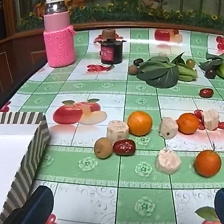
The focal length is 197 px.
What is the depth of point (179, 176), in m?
0.222
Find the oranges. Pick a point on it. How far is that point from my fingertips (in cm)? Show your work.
Where the fingertips would meet: at (133, 187), depth ≈ 13.1 cm
Oranges: at (208, 163), depth ≈ 20.7 cm
Forward = object depth - fingertip depth = 20.7 - 13.1 = 7.6 cm
Right of the fingertips ≈ 8.4 cm
Down from the fingertips ≈ -0.5 cm
Straight-line distance = √(forward² + right² + down²) = √(7.6² + 8.4² + (-0.5)²) = 11.3 cm
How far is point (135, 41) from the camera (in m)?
0.576
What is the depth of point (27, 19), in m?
1.075
